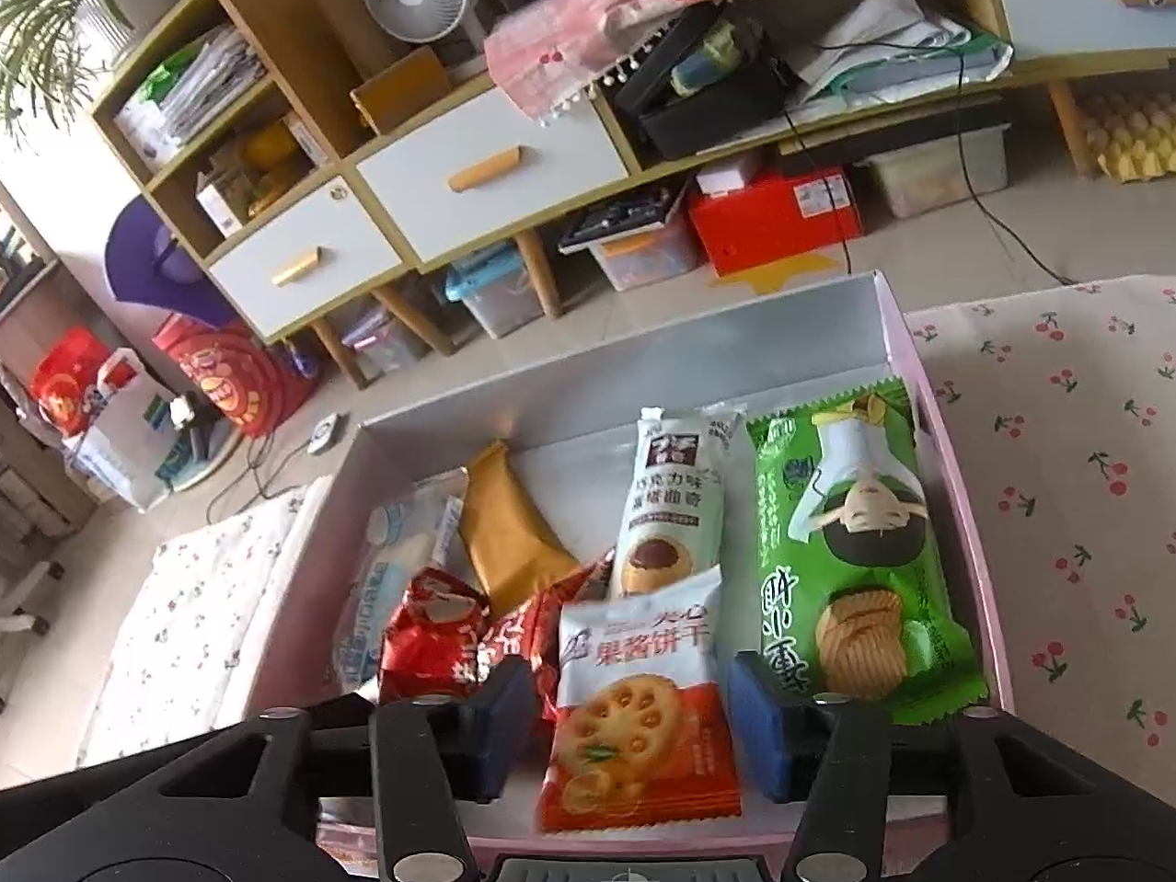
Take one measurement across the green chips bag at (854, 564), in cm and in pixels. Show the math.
True size: about 4.7 cm
Opposite edges: (761, 589), (934, 543)
Size in the image = sqrt((934 - 761)^2 + (589 - 543)^2) = 179 px
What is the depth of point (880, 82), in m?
0.694
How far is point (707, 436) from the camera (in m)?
0.242
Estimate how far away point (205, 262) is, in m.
1.008
